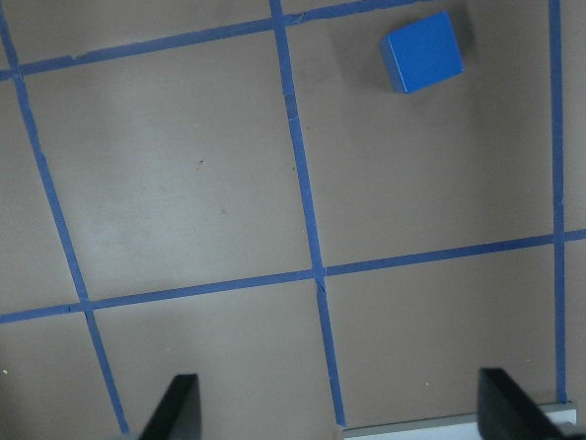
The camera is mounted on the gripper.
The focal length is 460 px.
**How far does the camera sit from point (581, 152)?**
41.9 centimeters

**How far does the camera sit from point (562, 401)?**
49.3 centimeters

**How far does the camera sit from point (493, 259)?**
45.2 centimeters

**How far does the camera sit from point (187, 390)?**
13.4 centimeters

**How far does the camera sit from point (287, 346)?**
49.0 centimeters

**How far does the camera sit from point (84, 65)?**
41.9 centimeters

